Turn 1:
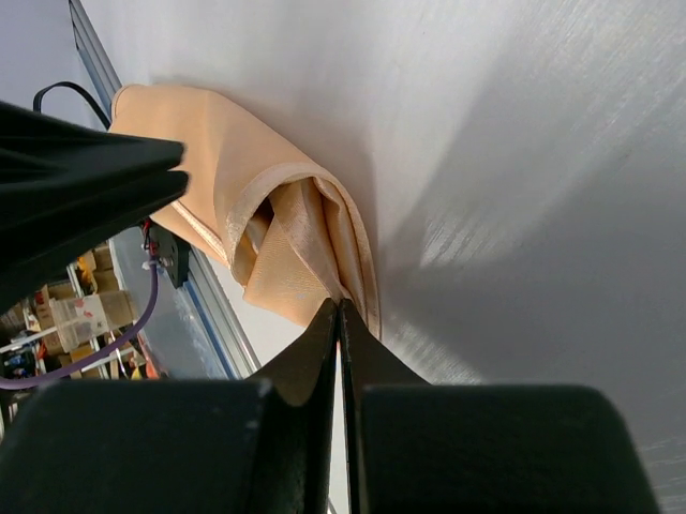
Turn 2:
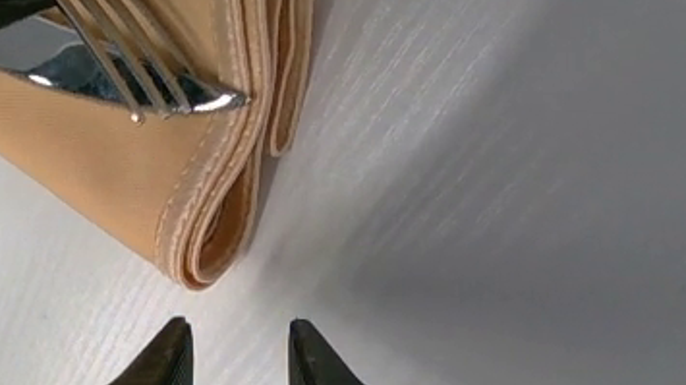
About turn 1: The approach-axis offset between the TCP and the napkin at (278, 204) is 2 cm.
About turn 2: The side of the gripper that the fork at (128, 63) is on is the left.
